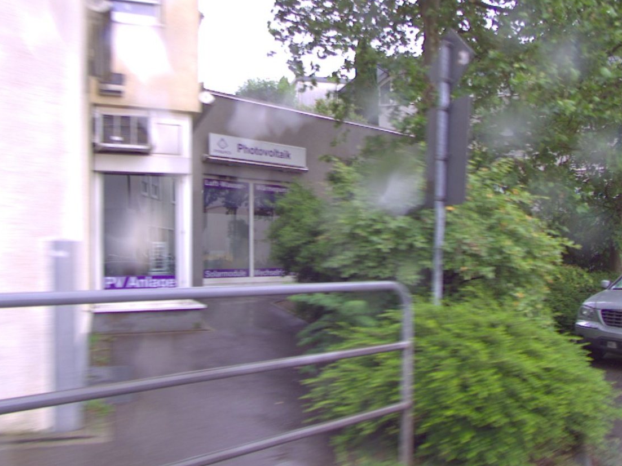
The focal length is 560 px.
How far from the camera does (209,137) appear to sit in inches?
521

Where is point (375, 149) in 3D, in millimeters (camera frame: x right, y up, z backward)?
(997, 1258, -8895)

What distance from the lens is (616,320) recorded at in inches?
338

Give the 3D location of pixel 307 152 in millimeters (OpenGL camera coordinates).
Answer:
(-124, 2118, -15427)

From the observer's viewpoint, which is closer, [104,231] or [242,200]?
[104,231]

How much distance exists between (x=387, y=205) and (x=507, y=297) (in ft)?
4.34

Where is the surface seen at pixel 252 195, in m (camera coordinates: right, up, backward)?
(-1.50, 0.92, -14.32)

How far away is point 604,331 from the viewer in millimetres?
8599

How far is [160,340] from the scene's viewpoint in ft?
23.9

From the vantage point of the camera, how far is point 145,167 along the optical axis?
7.63 metres

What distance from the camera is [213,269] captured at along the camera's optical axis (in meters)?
13.5

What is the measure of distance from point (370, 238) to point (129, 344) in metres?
3.36

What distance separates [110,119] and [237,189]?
6987mm

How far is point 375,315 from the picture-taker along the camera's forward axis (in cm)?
503

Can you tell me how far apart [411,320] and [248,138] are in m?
10.1

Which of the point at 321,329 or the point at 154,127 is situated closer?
the point at 321,329

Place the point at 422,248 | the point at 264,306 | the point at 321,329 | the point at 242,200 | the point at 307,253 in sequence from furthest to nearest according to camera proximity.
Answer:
the point at 242,200 → the point at 264,306 → the point at 307,253 → the point at 321,329 → the point at 422,248

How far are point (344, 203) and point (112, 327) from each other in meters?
3.94

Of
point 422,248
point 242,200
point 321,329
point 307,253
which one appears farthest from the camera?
point 242,200

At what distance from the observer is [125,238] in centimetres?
767

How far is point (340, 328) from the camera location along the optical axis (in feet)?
17.0

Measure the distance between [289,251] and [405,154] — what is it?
2658 millimetres

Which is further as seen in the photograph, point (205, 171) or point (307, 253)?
point (205, 171)
